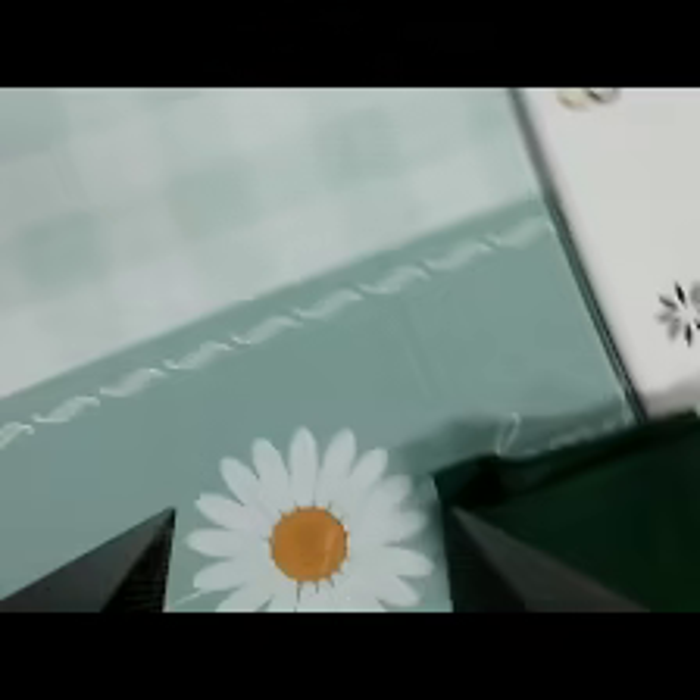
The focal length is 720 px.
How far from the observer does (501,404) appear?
14.62 inches

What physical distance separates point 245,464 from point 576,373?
0.584 ft

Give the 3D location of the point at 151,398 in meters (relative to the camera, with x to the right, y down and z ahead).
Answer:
(-0.078, 0.004, 0.368)

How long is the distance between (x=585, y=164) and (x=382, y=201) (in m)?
0.110

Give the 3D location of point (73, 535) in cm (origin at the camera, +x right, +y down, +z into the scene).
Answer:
(-11.6, 7.4, 36.2)

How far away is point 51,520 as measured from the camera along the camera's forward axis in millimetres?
362

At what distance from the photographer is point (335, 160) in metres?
0.382

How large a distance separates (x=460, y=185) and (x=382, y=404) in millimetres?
124

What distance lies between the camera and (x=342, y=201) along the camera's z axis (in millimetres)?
380

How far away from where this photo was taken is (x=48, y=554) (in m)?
0.361

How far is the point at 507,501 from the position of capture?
0.363 meters

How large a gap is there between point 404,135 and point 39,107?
19.5cm

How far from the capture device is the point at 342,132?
0.382 metres

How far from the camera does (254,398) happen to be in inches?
14.48

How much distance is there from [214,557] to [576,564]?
18.1cm

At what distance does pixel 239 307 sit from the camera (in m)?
0.373

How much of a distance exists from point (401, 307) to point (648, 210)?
14.1 cm

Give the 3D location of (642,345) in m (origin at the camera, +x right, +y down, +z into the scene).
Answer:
(0.176, -0.023, 0.375)
